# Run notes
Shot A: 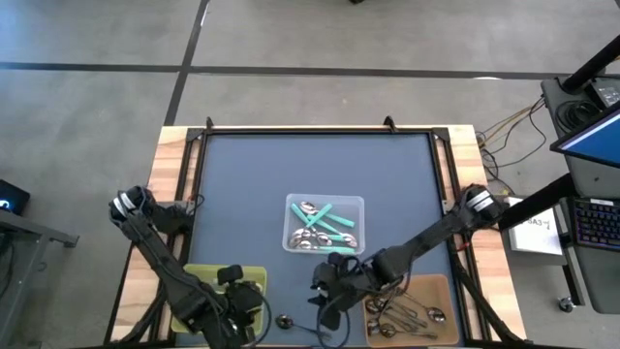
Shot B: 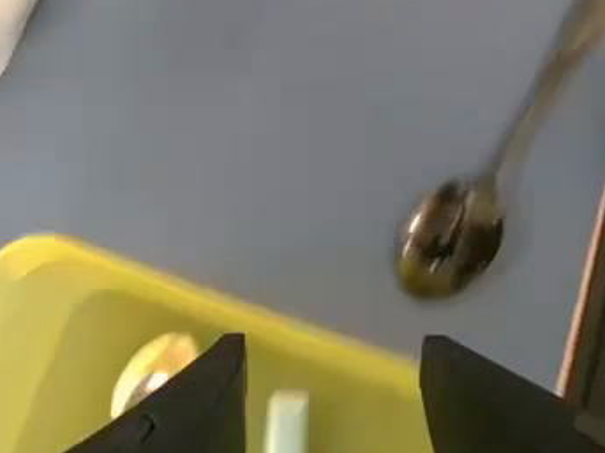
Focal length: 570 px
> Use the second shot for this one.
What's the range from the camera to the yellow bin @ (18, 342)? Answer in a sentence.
By my estimate, the yellow bin @ (18, 342) is 20.3 cm from the camera.
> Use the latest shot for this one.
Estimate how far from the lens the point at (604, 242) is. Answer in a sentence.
The estimated depth of the point at (604, 242) from the camera is 25.3 cm.
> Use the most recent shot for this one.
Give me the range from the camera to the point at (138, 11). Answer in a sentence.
Along the camera's viewing axis, the point at (138, 11) is 26.3 cm out.
